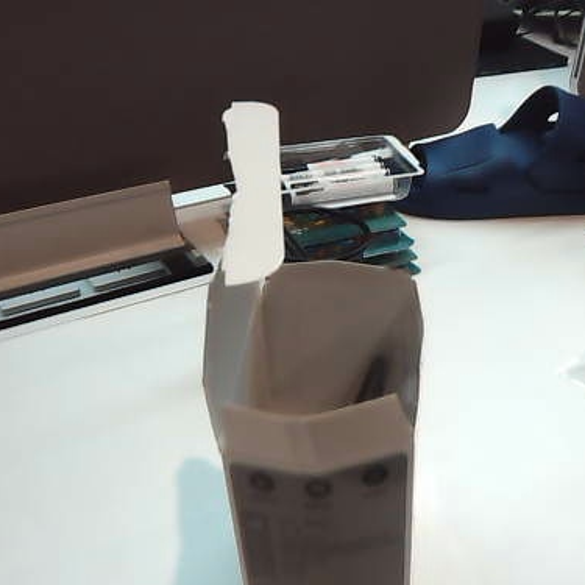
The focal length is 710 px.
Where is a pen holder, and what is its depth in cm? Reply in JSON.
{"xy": [312, 362], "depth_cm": 40.2}
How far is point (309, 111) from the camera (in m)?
0.793
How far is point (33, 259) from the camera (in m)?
0.673
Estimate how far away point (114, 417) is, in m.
0.525
